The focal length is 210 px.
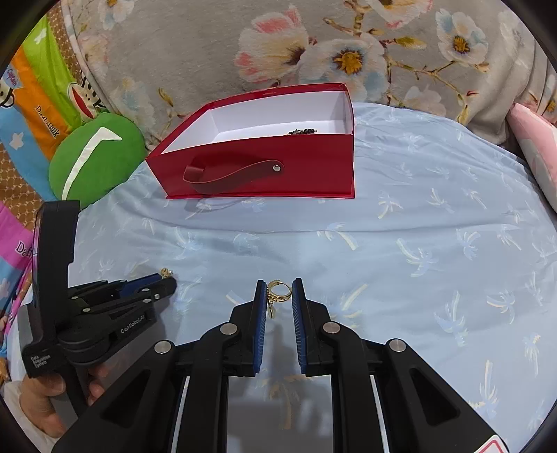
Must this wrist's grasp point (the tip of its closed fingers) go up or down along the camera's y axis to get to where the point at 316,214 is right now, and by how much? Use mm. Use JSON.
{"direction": "up", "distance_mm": 60}

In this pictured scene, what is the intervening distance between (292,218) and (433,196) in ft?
0.686

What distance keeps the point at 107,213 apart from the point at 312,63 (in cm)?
57.9

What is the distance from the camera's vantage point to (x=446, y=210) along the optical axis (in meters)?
0.228

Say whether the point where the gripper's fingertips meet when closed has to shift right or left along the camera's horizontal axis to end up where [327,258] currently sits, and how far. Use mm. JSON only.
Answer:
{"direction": "right", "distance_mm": 46}

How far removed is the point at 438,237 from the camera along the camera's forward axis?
0.200 metres

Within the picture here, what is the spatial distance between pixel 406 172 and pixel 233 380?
0.362m

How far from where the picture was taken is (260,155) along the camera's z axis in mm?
255

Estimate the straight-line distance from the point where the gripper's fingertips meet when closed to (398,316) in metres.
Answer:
0.108

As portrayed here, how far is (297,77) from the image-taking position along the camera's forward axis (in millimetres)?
409

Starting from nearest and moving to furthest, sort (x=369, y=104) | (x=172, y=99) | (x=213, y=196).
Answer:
1. (x=213, y=196)
2. (x=369, y=104)
3. (x=172, y=99)

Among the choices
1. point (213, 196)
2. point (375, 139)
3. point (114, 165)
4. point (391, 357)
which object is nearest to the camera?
point (391, 357)

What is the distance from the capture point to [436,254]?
18.6 centimetres

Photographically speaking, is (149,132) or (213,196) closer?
(213,196)

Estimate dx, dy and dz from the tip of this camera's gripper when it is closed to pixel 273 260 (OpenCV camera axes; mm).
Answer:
(-7, -10, 88)

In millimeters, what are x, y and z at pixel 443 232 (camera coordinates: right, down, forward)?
(195, -2, 204)

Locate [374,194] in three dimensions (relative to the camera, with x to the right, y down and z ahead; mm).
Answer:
(128, -54, 271)

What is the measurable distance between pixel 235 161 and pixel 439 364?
315 mm

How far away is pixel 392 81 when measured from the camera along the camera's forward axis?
1.213 feet

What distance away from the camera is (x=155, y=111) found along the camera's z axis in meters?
0.480

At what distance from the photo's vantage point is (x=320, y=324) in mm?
79

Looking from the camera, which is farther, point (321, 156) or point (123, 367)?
point (321, 156)

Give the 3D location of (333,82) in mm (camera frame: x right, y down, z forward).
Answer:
(126, -357, 406)

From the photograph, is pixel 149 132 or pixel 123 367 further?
pixel 149 132

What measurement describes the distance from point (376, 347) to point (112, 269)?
34.0 cm

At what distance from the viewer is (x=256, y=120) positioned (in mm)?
456

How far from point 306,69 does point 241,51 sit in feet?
0.515
